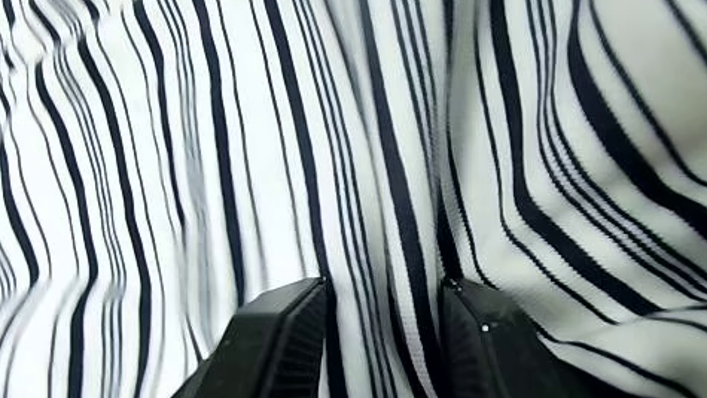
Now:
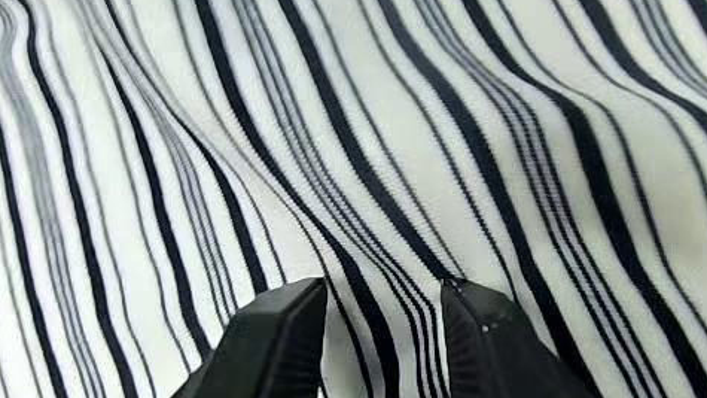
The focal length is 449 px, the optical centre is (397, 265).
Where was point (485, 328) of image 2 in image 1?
on the gripper
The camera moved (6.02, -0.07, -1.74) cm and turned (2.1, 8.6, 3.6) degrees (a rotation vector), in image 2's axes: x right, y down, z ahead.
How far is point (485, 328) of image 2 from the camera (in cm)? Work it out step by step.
Match in image 1: it moves with the camera, so can't triangulate
Depth by eye ≈ 7.2 cm
